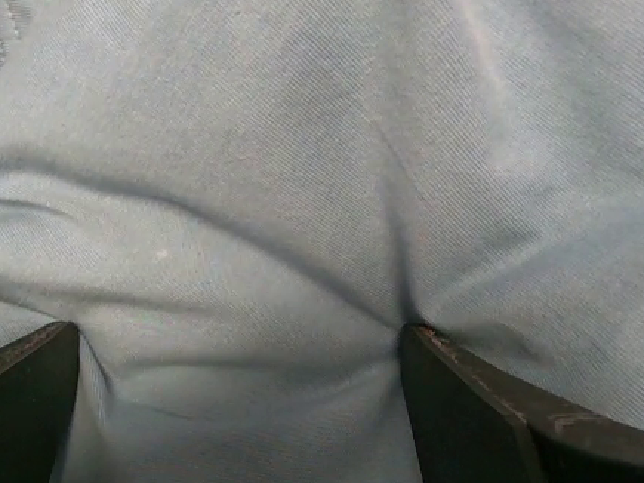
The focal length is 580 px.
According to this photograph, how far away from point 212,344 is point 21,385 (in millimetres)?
41

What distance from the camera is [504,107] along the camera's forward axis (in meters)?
0.131

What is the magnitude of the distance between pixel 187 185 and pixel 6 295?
0.049m

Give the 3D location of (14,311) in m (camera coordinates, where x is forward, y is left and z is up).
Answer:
(0.126, 0.071, -0.016)

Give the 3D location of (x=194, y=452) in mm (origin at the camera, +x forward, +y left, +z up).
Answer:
(128, 29, -48)

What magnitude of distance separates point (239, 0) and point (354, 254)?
61 millimetres

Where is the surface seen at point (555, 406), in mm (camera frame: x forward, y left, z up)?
(93, -36, -26)

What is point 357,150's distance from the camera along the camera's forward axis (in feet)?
0.433

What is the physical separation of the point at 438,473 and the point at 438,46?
0.296 feet

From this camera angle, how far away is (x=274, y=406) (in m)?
0.131

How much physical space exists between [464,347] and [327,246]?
3.8 cm

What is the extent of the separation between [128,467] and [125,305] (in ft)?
0.121

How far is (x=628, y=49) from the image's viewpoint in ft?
0.429

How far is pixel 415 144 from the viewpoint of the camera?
0.131 m

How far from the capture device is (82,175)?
127 millimetres

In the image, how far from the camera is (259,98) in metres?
0.129

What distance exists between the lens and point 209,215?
0.130 metres

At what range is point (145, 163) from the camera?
126mm
